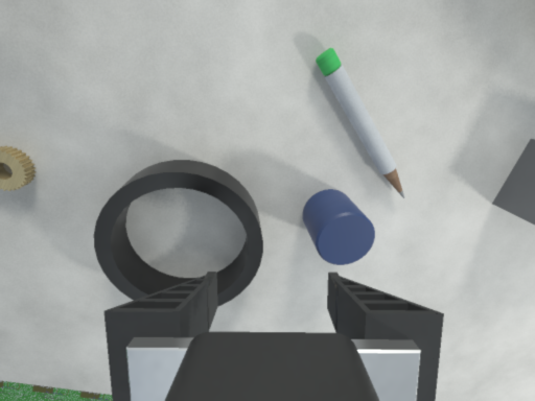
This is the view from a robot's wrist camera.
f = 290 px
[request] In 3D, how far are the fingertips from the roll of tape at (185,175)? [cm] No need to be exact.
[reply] The distance separating the roll of tape at (185,175) from the fingertips is 7 cm.
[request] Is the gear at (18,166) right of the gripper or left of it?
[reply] To reach the gear at (18,166), the hand has to go left.
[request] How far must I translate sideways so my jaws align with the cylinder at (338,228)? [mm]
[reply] The left/right displacement of the cylinder at (338,228) relative to the tool tip is 35 mm right.
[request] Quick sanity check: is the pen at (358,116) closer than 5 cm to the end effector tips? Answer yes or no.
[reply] No.
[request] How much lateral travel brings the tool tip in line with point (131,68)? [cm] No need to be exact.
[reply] Relative to the jaws, the side-to-side position of point (131,68) is 7 cm left.
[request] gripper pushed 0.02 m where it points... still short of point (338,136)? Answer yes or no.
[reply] Yes.
